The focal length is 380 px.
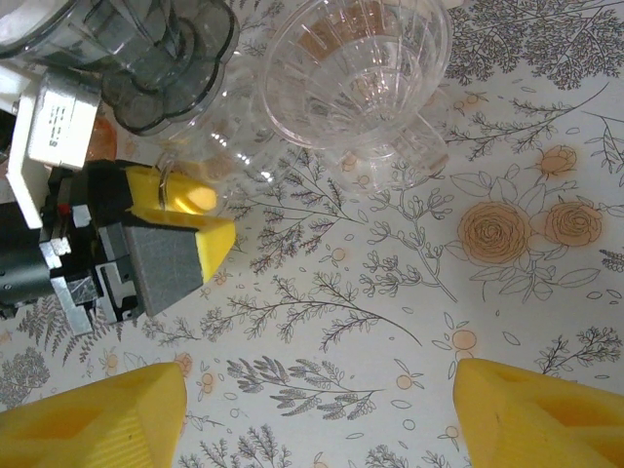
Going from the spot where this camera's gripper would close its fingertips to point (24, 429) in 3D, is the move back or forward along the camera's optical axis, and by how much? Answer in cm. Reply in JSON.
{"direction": "back", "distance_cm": 3.0}

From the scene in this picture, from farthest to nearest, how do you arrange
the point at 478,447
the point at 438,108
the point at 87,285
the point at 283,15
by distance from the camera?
the point at 283,15 > the point at 438,108 > the point at 87,285 > the point at 478,447

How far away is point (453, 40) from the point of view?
0.271 m

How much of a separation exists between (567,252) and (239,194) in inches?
8.96

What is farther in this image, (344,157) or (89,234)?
(344,157)

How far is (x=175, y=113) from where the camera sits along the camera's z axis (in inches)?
8.17

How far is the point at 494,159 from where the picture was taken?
0.777 ft

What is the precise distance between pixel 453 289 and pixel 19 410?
0.683 feet

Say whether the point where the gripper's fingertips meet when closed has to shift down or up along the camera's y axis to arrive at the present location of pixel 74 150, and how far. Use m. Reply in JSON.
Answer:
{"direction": "up", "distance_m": 0.073}

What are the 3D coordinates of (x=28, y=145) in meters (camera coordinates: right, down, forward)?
(-0.124, -0.038, 0.163)

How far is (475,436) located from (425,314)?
0.478 ft

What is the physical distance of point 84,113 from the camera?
16.9 centimetres

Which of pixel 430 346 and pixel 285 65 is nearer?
pixel 430 346

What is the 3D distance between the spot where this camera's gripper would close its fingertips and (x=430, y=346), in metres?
0.148

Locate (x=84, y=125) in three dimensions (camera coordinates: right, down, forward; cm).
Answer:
(-10.4, -4.9, 17.0)

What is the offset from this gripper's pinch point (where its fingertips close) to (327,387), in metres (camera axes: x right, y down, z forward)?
(0.007, 0.061, 0.146)

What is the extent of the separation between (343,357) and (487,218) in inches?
4.83

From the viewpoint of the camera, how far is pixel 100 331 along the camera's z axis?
325mm

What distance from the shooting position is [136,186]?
24.7 centimetres

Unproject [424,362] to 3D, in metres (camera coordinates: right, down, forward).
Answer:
(0.064, 0.075, 0.221)

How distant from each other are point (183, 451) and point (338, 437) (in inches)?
4.60

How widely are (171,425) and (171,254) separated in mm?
127

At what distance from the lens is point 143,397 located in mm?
73

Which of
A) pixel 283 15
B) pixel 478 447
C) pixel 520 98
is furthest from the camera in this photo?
pixel 283 15

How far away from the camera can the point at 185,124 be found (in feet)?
0.682

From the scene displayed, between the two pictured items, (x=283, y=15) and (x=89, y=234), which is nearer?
(x=89, y=234)

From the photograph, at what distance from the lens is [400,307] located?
0.770 ft
